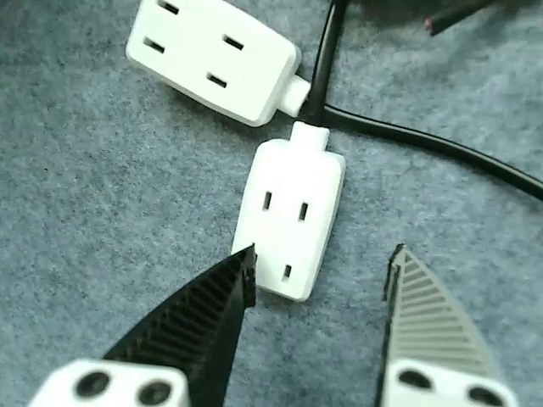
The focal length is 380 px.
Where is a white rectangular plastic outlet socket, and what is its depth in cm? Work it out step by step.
Position in the image: (293, 213)
Edge pixels: (266, 289), (310, 125)
Size in pixels = √((310 - 266)² + (289 - 125)²) = 170 px
Physical size ≈ 6.0 cm
Distance from the camera = focal length × physical size / size in pixels = 380 × 6.0 / 170 = 13.4 cm
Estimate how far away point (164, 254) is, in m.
0.17
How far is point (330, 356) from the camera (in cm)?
15.2
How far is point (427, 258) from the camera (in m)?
0.13
